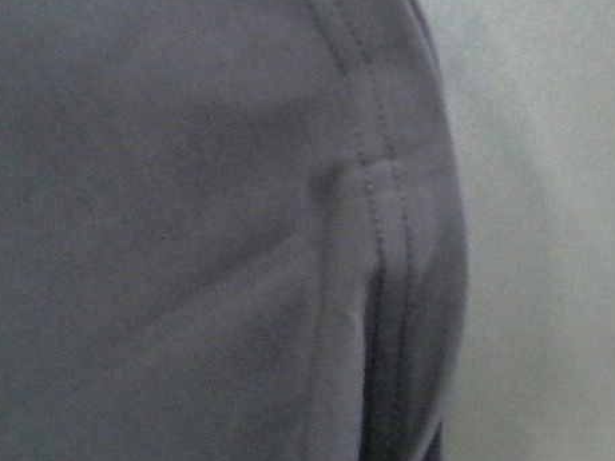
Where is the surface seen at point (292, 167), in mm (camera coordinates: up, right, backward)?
(17, -4, -164)

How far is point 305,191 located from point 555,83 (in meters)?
0.067

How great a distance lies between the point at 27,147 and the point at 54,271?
0.036 m

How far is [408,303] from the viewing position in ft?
0.501

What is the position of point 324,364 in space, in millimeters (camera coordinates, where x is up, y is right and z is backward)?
(-34, 4, -157)

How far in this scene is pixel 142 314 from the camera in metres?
0.164

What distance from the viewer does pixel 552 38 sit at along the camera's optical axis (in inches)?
6.19

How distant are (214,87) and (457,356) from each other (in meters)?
0.094

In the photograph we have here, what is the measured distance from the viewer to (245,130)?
6.53 inches

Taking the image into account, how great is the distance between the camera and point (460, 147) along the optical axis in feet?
0.510

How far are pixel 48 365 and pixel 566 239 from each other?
0.138 m

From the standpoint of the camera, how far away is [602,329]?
0.154m

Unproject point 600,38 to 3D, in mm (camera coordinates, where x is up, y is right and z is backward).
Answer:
(47, 72, -157)

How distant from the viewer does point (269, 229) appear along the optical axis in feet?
0.539

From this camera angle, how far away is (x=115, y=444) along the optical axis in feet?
0.531

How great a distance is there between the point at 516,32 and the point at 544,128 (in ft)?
0.082

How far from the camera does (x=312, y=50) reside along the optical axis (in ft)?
0.543

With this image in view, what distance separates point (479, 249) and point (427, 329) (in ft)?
0.077
